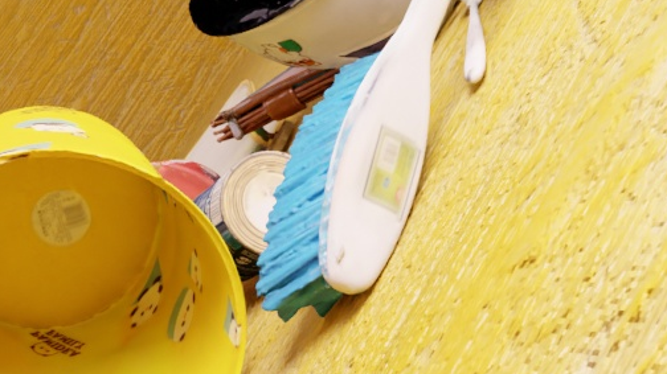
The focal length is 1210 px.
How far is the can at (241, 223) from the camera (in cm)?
86.5
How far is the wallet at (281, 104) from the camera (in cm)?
105.0
